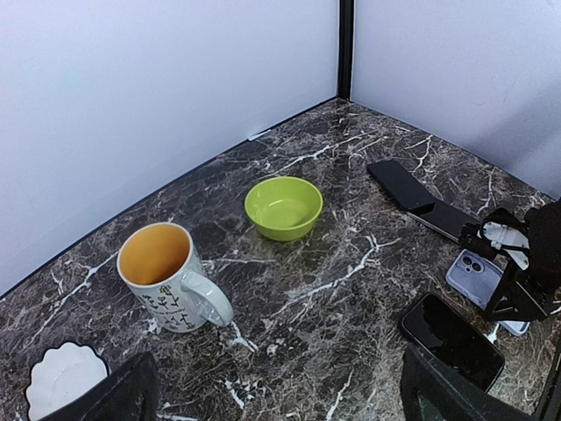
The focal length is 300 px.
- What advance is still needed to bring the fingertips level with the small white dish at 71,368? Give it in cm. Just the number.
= 12.3
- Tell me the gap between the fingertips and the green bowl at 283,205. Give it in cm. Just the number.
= 39.8
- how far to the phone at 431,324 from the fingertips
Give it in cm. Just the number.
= 31.1
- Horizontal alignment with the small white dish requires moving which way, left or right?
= left
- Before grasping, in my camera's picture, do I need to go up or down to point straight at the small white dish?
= down
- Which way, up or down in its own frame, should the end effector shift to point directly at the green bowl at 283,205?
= down
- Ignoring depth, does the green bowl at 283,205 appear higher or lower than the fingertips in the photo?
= higher
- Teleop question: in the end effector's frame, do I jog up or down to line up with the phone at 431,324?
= down
